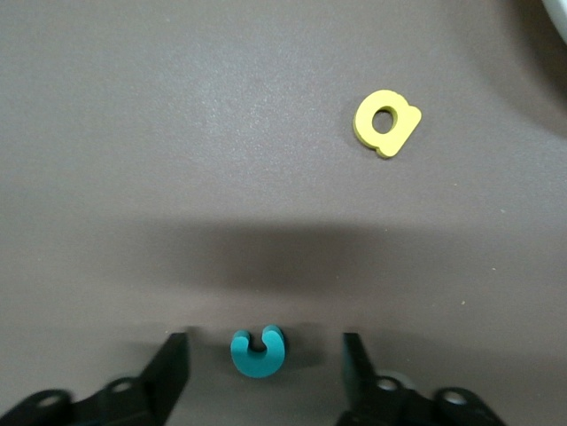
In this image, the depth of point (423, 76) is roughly 15 cm.
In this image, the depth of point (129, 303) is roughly 16 cm.
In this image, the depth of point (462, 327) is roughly 16 cm.
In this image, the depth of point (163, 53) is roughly 15 cm.
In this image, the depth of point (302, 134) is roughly 15 cm.
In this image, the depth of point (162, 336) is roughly 16 cm.
